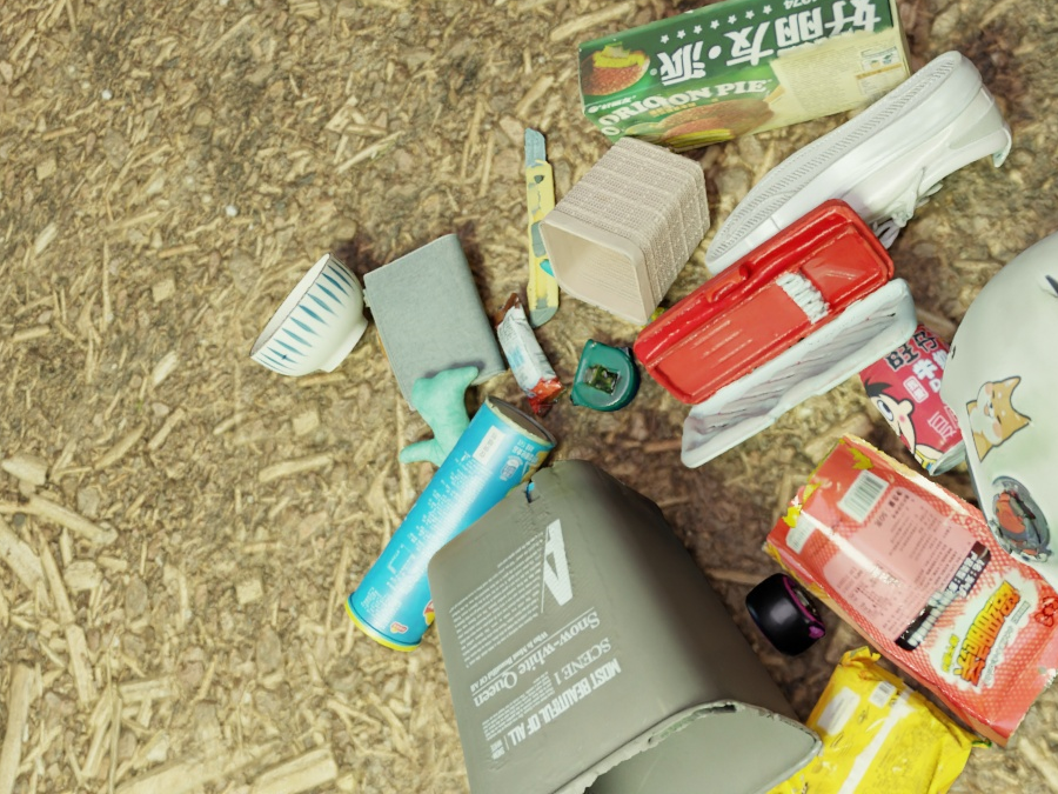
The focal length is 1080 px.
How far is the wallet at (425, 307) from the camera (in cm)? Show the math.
Opposite edges: (424, 244), (476, 384)
Real size across the line of sight ≈ 13.1 cm
Size in the image = √((476 - 424)² + (384 - 244)²) = 149 px
Distance from the camera = focal length × real size / size in the image = 1080 × 13.1 / 149 = 95.0 cm
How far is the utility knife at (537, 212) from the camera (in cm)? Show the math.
Opposite edges: (539, 131), (543, 325)
Real size across the line of sight ≈ 16.9 cm
Size in the image = √((543 - 539)² + (325 - 131)²) = 194 px
Distance from the camera = focal length × real size / size in the image = 1080 × 16.9 / 194 = 94.1 cm
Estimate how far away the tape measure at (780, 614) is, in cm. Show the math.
Opposite edges: (759, 582), (811, 647)
Real size across the line of sight ≈ 5.9 cm
Size in the image = √((811 - 759)² + (647 - 582)²) = 83 px
Distance from the camera = focal length × real size / size in the image = 1080 × 5.9 / 83 = 76.8 cm
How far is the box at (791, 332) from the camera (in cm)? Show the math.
Opposite edges: (670, 393), (889, 256)
Real size across the line of sight ≈ 18.6 cm
Size in the image = √((889 - 670)² + (393 - 256)²) = 258 px
Distance from the camera = focal length × real size / size in the image = 1080 × 18.6 / 258 = 77.9 cm
